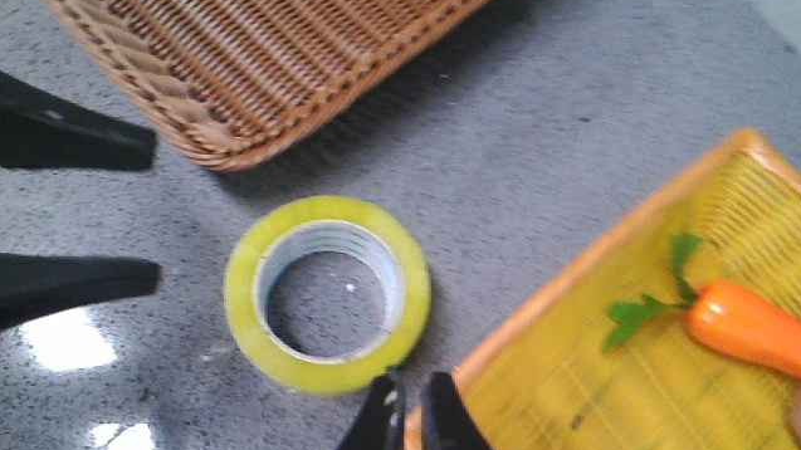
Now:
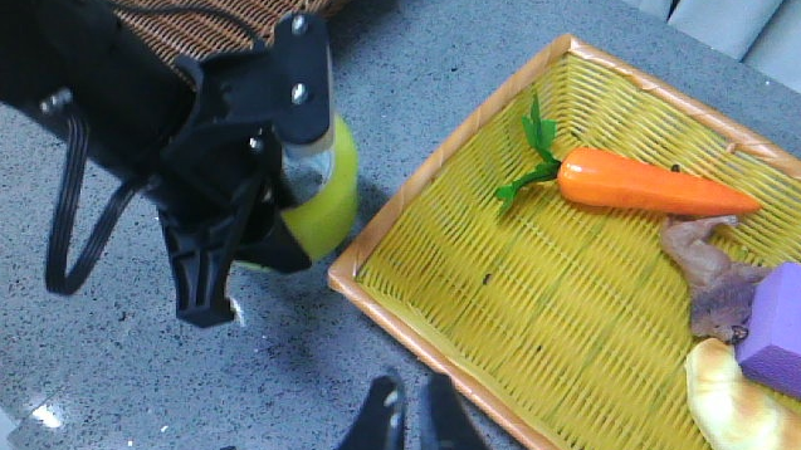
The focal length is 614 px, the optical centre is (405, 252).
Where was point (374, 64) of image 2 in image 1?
[489, 95]
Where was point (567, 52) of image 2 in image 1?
[741, 151]
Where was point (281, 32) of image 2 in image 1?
moved
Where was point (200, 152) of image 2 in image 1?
moved
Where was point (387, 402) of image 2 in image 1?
on the gripper
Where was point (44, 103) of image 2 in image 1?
moved
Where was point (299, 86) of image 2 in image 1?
moved
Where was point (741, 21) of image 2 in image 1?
out of view
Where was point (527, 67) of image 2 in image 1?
[690, 172]
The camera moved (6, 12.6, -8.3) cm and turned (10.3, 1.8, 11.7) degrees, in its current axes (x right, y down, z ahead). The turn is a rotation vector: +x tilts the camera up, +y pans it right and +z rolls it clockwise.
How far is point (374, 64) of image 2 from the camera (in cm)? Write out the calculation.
Match in image 1: (489, 95)
Lens distortion: small
Corrected for the turn = (489, 95) rotated by (-10.3, -1.8, -11.7) degrees = (446, 197)
Parallax in y = 197 - 64 = 133 px
Pixels from centre = 197 - 252 = -55 px
Depth = (focal length * move down - pixels from centre * move ahead) / parallax = (614 * 12.6 - (-55) * (-8.3)) / 133 = (7736.4 - 456.5) / 133 = 7279.9 / 133 = 54.7 cm
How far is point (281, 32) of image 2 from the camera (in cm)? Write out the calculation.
Match in image 1: it moved, so can't triangulate
Estimated depth ~ 28.2 cm
